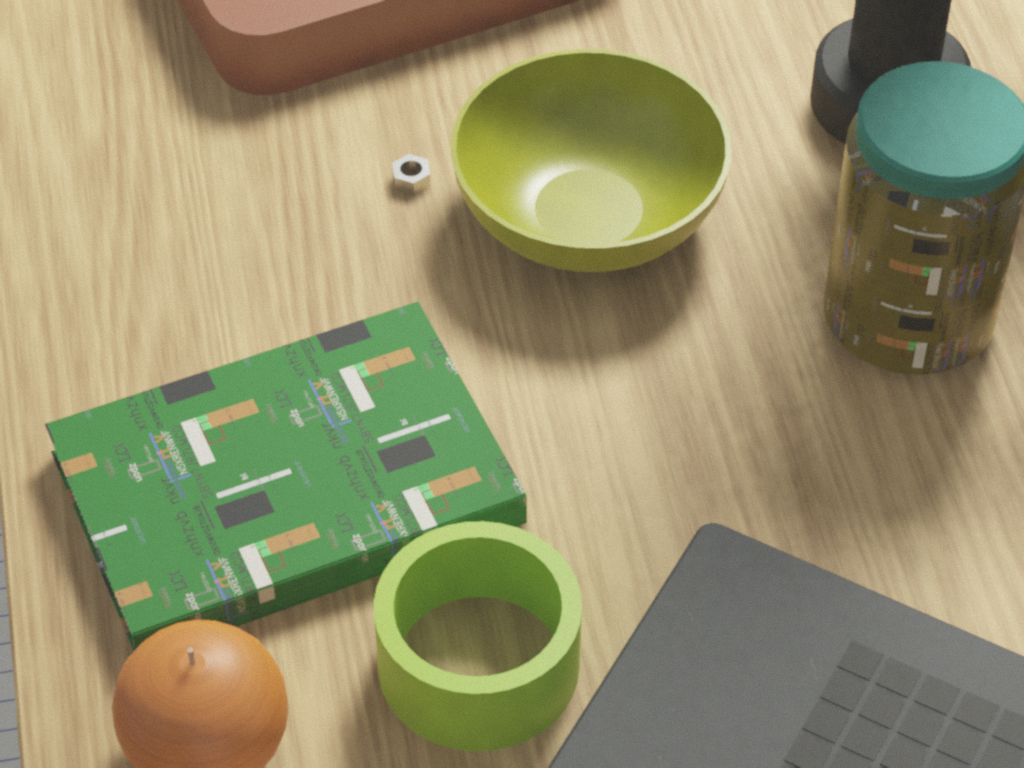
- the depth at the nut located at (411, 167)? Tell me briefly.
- About 137 centimetres from the camera.
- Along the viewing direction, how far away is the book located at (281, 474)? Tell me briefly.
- Roughly 121 centimetres from the viewpoint.
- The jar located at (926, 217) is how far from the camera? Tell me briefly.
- 118 centimetres.
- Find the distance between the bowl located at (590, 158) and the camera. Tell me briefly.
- Maybe 137 centimetres.
